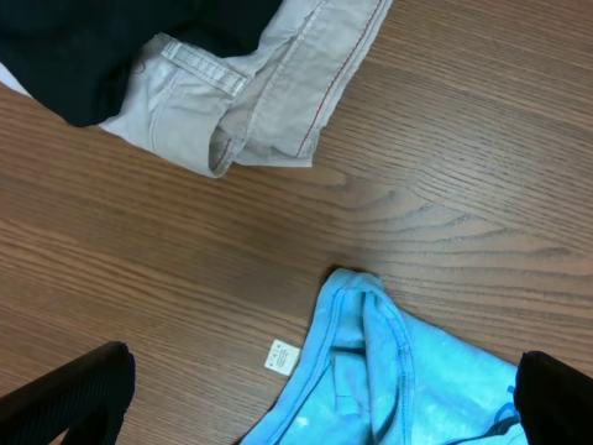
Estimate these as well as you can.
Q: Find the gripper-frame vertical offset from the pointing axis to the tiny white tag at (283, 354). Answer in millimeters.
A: Down: 172 millimeters.
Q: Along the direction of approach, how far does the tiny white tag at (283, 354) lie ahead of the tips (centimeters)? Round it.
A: 18 centimeters.
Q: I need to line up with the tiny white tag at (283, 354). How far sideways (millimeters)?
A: Left: 36 millimeters.
